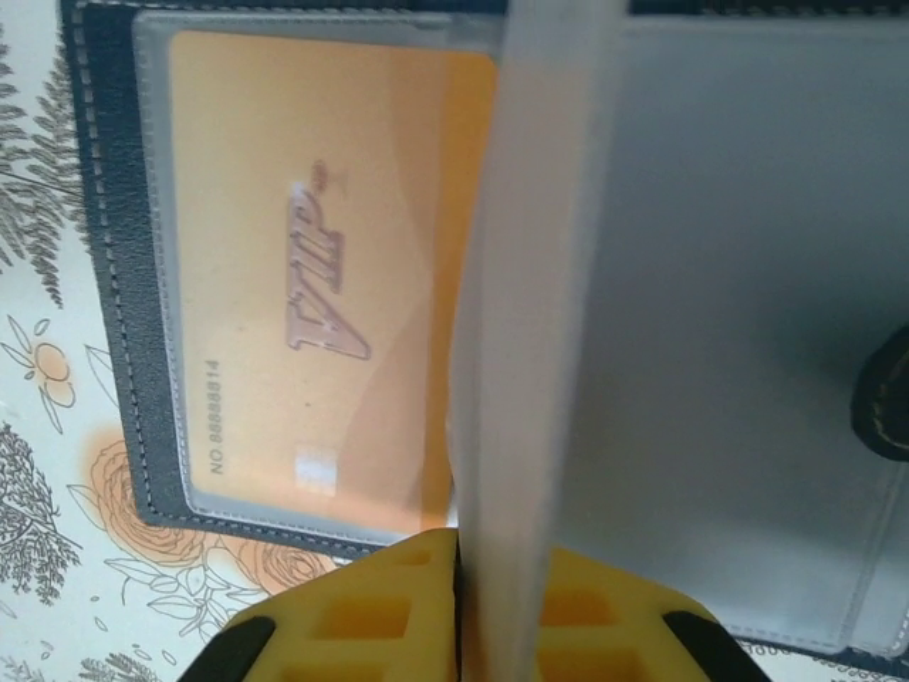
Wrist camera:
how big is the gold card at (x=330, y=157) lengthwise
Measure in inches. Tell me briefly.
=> Lengthwise, the gold card at (x=330, y=157) comes in at around 3.4 in.
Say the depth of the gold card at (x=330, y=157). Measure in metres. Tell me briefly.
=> Looking through the camera, the gold card at (x=330, y=157) is about 0.091 m away.
